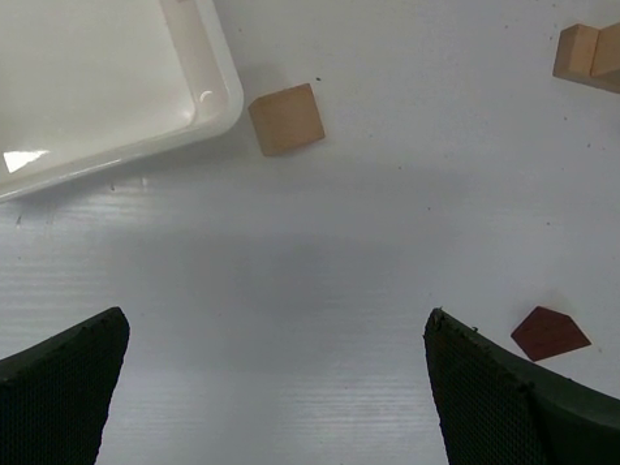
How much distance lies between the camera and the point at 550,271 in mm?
357

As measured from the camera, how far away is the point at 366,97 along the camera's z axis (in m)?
0.311

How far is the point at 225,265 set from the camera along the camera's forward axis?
11.64 inches

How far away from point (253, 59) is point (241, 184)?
70 millimetres

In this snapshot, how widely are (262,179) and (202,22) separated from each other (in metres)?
0.115

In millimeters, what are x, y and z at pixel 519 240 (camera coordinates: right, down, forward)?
(140, 6, 348)

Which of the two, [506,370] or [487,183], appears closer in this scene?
[506,370]

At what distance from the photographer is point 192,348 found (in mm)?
294

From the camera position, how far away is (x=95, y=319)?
0.428ft

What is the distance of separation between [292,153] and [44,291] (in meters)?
0.157

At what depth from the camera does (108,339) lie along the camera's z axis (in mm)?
135

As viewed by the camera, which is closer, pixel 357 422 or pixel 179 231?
pixel 179 231

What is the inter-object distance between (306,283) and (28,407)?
22.3 centimetres

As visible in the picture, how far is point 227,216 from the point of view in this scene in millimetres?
294

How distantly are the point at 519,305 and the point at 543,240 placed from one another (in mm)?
47

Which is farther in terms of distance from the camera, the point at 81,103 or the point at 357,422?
the point at 357,422

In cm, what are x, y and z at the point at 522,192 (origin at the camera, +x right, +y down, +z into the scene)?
(14.1, -2.7, 34.6)

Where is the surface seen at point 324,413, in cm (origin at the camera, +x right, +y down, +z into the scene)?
(0.9, 11.5, 32.0)

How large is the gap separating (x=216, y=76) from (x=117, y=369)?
0.386ft

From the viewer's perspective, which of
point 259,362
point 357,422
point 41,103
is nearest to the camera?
point 41,103

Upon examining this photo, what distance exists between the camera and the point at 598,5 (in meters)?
0.350

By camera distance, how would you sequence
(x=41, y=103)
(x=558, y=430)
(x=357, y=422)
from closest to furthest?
(x=558, y=430) < (x=41, y=103) < (x=357, y=422)

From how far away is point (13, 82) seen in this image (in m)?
0.258
